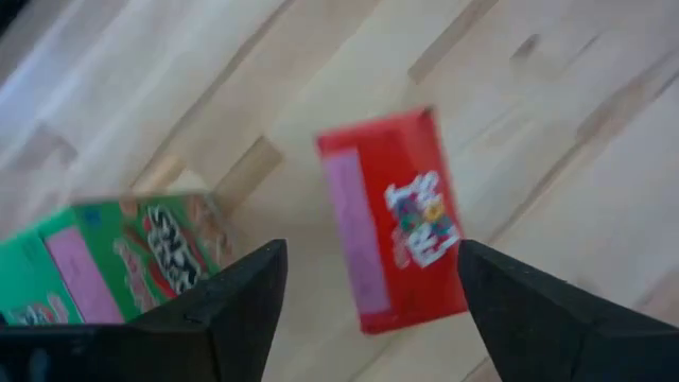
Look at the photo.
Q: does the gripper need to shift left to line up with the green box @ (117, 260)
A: Yes
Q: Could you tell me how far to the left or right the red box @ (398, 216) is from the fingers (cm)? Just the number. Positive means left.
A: -0.9
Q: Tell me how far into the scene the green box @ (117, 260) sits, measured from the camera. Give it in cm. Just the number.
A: 13.6
